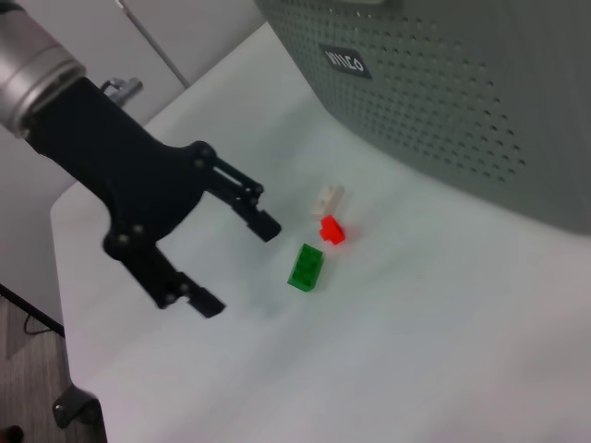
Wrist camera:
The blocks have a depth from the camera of 397 millimetres.
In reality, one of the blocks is 18 millimetres wide.
